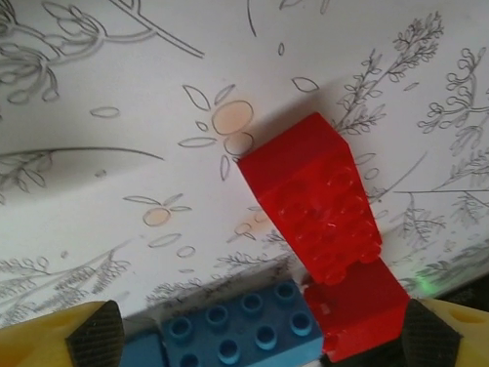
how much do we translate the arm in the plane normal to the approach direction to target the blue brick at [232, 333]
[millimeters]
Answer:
It needs 11 millimetres to the left and 55 millimetres down.
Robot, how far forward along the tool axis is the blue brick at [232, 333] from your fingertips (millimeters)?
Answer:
Something like 45 millimetres.
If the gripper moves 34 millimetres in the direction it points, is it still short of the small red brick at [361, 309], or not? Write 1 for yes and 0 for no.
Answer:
1
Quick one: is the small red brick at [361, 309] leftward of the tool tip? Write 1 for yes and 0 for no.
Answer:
0
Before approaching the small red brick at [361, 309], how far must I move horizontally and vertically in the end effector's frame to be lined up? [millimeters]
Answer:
In gripper coordinates, pointing the fingers straight at the small red brick at [361, 309] calls for a shift of 46 millimetres to the right and 55 millimetres down.
